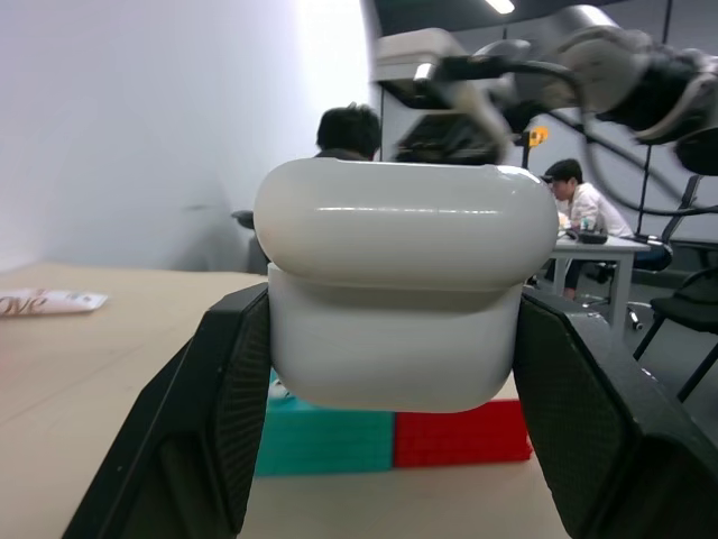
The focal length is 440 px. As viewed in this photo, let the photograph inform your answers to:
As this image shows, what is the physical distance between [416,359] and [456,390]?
10 millimetres

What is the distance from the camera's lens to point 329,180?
79mm

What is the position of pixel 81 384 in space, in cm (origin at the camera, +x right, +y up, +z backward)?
(-19.9, -8.0, -31.6)

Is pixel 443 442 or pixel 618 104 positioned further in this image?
pixel 618 104

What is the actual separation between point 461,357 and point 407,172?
1.45 inches

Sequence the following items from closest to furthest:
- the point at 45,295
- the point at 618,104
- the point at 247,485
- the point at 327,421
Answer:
the point at 247,485 → the point at 327,421 → the point at 618,104 → the point at 45,295

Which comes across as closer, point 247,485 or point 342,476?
point 247,485

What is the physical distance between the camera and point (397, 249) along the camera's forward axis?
76mm

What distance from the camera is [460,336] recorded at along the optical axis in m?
0.09

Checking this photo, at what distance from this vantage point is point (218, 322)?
0.255ft

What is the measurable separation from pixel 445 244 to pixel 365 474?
7.13 inches

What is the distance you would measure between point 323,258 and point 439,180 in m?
0.03

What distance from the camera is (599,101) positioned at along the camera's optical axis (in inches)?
12.53

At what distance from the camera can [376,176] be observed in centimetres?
8.0

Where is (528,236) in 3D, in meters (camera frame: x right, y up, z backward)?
(0.030, 0.007, -0.075)

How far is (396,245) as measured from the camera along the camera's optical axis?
2.98 inches

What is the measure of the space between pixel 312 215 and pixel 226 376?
0.099 feet

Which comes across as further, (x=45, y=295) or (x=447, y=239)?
(x=45, y=295)

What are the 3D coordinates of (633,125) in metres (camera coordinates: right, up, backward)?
(0.216, 0.117, -0.337)

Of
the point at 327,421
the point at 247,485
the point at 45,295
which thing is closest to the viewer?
the point at 247,485

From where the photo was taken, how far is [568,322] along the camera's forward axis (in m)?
0.07

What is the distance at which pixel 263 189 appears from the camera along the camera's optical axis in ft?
0.27
